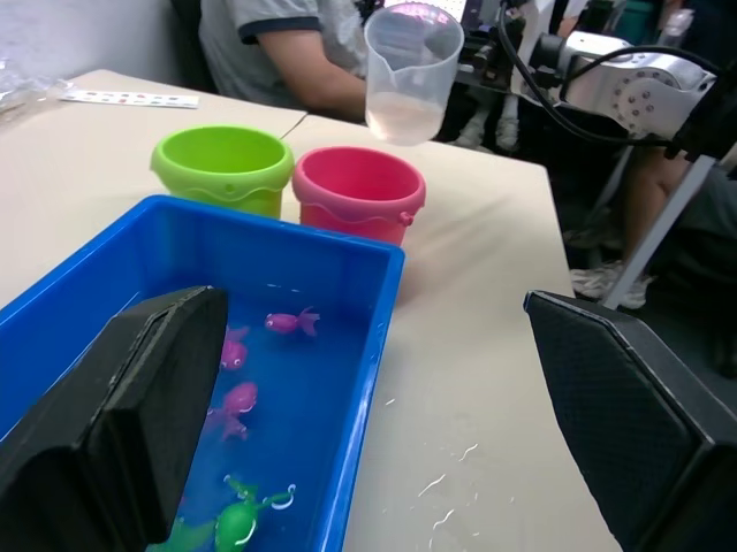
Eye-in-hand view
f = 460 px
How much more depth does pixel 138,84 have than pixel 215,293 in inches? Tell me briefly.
Around 24.5 inches, I think.
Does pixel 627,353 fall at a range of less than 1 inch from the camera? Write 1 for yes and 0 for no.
0
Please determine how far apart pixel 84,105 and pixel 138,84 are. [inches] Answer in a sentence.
I'd say 4.2 inches.
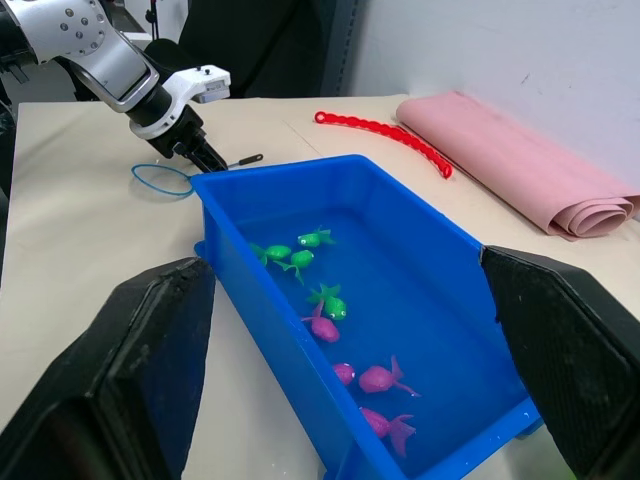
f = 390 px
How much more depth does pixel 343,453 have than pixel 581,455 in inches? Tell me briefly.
Around 6.0 inches, I think.
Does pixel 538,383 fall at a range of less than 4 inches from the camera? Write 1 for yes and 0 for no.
1
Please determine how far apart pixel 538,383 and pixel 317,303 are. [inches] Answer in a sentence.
I'd say 10.2 inches.
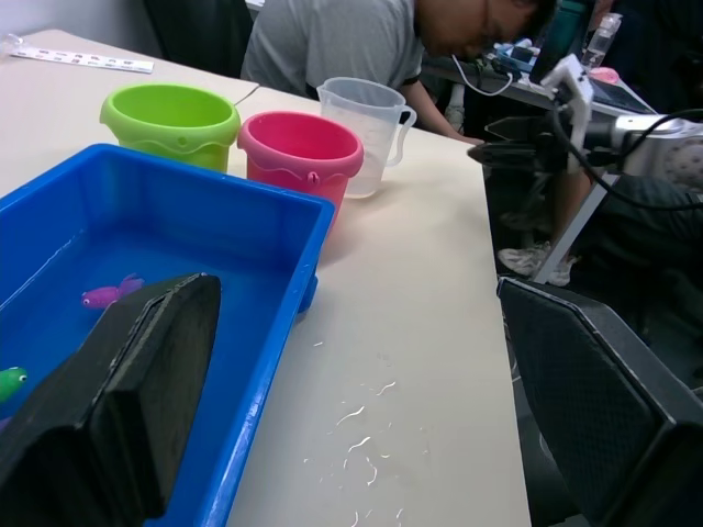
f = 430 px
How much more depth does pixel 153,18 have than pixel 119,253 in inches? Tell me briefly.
Around 20.5 inches, I think.
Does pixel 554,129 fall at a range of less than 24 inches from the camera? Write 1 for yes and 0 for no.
1
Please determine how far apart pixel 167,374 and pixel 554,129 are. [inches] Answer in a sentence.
I'd say 16.9 inches.
